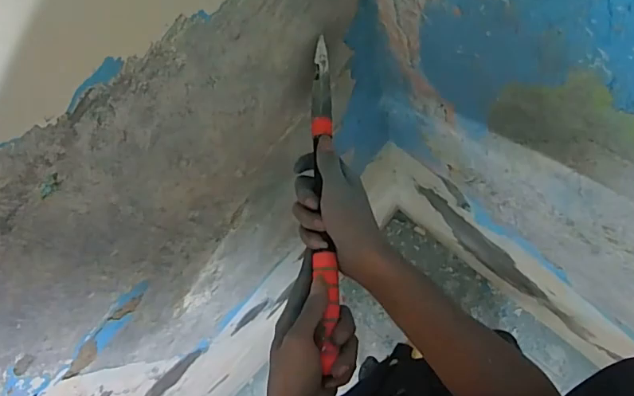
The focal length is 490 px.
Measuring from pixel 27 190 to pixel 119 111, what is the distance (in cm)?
8.4

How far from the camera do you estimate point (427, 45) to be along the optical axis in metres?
0.493

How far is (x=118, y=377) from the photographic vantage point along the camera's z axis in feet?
2.200

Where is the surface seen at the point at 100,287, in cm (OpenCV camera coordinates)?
(-21.4, 9.6, 45.6)

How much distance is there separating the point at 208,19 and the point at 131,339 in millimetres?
468

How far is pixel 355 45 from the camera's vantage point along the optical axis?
566 millimetres

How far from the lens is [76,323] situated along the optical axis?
1.511ft

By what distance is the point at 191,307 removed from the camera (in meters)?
0.725

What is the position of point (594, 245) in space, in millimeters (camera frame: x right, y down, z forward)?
(394, 77, 618)

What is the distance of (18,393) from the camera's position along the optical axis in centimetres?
44.9

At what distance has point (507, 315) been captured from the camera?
1827 millimetres

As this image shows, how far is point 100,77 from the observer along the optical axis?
0.278 meters

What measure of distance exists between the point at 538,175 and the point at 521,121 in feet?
0.387

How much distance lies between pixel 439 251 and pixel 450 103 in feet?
4.642

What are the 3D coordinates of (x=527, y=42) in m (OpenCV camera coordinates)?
(0.170, -0.118, 0.351)

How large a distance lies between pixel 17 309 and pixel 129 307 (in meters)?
0.191

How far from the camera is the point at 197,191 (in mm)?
490
